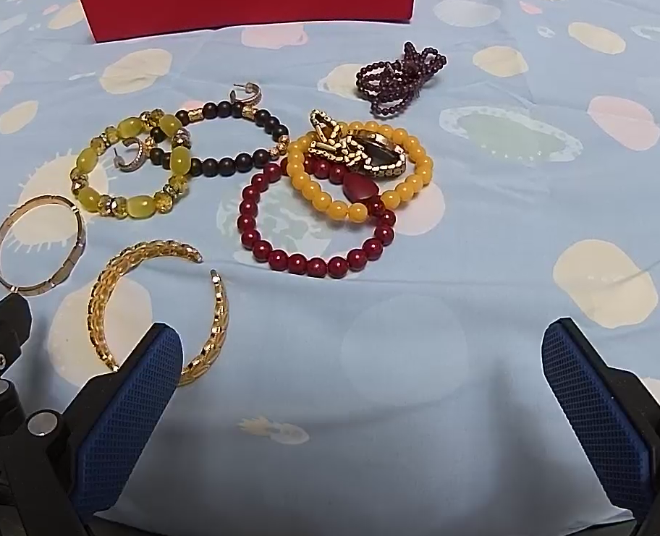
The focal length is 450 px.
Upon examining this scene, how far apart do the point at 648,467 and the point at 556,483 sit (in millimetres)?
75

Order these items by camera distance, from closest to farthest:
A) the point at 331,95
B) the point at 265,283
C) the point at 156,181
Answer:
the point at 265,283, the point at 156,181, the point at 331,95

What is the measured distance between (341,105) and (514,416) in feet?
0.55

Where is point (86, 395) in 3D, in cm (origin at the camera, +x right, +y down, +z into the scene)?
(-5.1, 2.8, 8.2)

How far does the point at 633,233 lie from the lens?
0.551 ft

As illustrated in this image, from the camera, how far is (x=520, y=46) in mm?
246

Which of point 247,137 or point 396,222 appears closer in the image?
point 396,222

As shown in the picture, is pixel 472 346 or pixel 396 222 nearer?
pixel 472 346

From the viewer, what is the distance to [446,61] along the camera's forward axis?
22.7 cm

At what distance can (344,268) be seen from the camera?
0.17m

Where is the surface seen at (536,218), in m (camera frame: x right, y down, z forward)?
(0.088, -0.019, 0.176)

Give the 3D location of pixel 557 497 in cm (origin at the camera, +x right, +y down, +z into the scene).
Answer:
(7.1, 7.8, 12.0)

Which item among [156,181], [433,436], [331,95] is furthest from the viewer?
[331,95]

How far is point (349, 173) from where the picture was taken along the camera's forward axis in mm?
189

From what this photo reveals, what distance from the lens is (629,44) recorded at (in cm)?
25.3

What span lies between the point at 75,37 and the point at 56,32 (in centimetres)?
3.8

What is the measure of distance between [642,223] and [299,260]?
0.510 feet

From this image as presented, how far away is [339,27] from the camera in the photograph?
10.34 inches

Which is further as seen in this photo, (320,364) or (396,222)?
(396,222)

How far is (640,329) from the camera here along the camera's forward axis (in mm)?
145

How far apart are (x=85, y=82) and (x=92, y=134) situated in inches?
2.53

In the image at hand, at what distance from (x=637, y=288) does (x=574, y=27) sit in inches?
8.80

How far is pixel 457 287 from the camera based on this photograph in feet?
0.53
